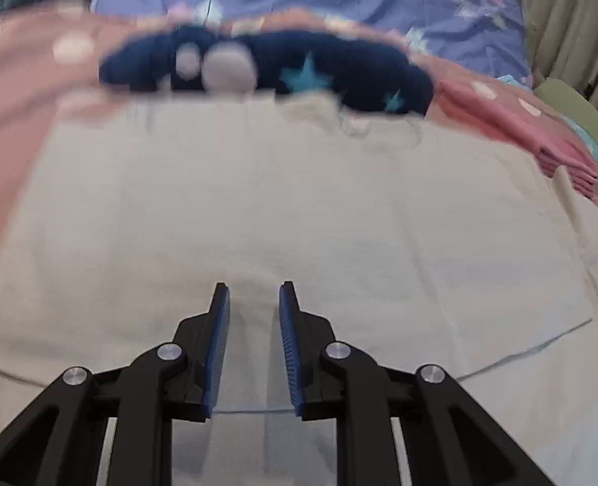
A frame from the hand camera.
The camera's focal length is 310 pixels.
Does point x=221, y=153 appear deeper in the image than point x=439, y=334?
yes
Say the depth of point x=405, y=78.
About 28.7 cm from the camera.
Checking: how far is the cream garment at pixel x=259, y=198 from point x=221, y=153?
Roughly 4.7 cm in a straight line.
